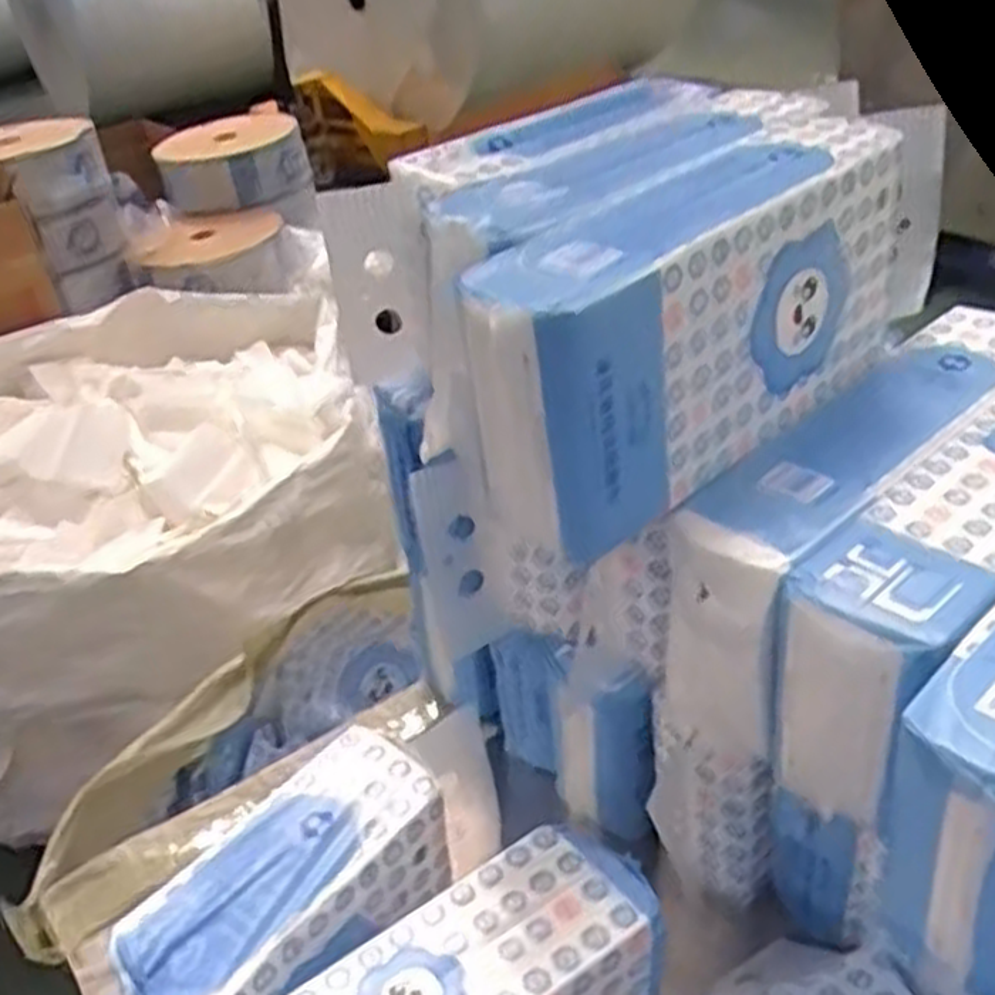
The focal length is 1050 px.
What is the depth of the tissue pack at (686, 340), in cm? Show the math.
Opposite edges: (475, 410), (908, 182)
Physical span: about 30.7 cm
Span in the image = sqrt((908 - 475)^2 + (410 - 182)^2) = 489 px
Distance from the camera = focal length * physical span / span in the image = 1050 * 30.7 / 489 = 65.9 cm
